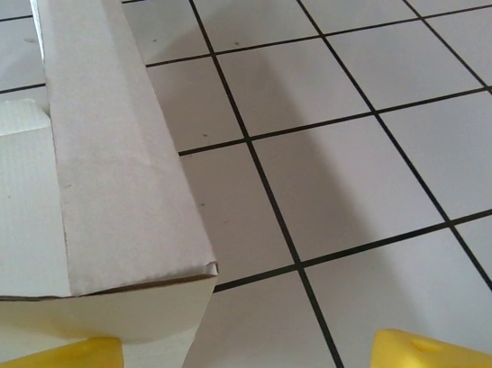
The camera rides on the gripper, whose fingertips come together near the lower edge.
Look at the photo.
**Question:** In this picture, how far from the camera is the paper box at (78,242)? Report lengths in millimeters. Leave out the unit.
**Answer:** 77

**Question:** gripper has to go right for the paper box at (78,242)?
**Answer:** no

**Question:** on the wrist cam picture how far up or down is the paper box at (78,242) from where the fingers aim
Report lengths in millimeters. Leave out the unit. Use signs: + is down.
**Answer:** -33

